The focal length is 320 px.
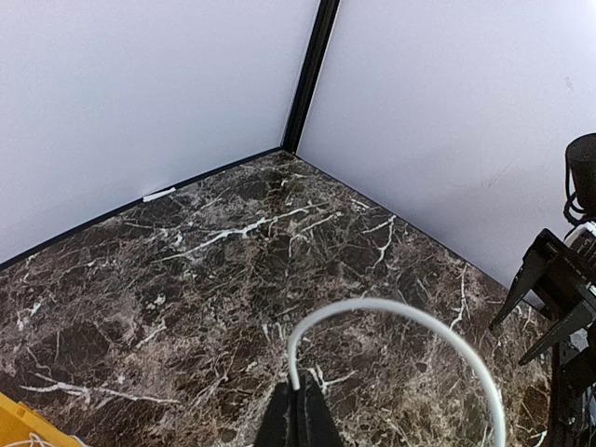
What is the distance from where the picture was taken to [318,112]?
2.331 ft

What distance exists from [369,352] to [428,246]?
288 millimetres

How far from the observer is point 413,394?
32.2cm

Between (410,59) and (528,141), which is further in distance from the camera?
(410,59)

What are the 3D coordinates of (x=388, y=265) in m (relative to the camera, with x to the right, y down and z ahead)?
(0.157, 0.065, 0.492)

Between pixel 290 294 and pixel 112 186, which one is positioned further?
pixel 112 186

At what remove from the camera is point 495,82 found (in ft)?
1.509

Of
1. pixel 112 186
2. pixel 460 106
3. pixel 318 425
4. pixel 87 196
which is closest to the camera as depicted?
pixel 318 425

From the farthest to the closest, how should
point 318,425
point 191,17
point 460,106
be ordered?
point 460,106
point 191,17
point 318,425

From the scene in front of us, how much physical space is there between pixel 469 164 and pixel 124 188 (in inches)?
24.70

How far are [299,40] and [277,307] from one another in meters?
0.537

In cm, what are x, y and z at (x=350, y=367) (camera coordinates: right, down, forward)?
(6.9, 16.3, 33.8)

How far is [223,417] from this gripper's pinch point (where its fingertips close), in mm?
224

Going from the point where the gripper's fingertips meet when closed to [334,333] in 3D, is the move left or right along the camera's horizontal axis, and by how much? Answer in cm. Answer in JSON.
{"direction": "right", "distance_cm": 5.1}

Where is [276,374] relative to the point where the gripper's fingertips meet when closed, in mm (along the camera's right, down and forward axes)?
(-18, 104, 220)

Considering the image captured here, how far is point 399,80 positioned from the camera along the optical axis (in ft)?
1.878

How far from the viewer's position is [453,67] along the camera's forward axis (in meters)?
0.496

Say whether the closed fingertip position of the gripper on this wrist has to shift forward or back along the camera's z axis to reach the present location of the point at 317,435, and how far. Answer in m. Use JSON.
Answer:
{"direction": "back", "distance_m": 0.029}

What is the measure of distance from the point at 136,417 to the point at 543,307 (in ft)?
2.512

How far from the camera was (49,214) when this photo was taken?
0.364 m

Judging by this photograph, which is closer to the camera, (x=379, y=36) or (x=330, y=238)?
(x=330, y=238)

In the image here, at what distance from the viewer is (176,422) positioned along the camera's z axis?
0.807 ft

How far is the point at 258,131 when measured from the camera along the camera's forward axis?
2.214 ft

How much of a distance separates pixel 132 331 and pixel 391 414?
29.7cm

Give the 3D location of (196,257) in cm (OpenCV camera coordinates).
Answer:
(-12.5, 4.3, 41.3)

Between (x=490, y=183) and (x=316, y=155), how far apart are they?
0.406 meters

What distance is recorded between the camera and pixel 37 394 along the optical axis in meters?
0.214
